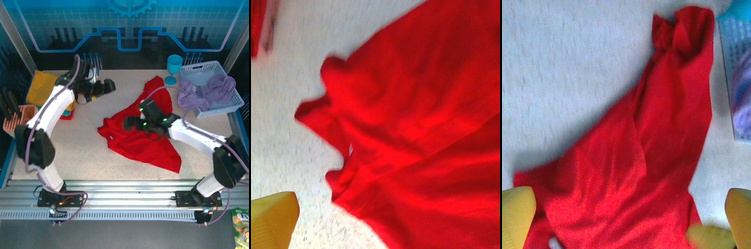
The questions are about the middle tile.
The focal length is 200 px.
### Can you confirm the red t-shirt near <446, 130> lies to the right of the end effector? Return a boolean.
True

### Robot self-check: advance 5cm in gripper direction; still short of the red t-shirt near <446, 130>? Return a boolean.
True

